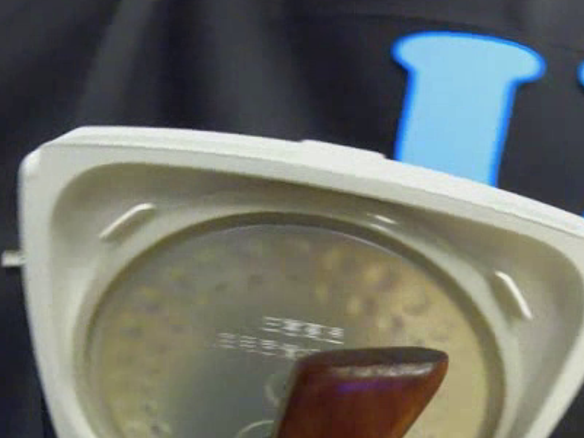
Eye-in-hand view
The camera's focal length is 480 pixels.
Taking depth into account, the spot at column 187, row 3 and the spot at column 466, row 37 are 304 millimetres apart.
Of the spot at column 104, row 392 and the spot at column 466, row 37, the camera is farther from the spot at column 466, row 37.
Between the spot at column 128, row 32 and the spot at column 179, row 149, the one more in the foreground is the spot at column 179, row 149.
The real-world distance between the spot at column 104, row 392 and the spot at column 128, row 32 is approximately 482 millimetres.
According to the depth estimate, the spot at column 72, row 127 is 527 millimetres from the camera.
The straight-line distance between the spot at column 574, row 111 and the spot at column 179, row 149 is 404 millimetres.
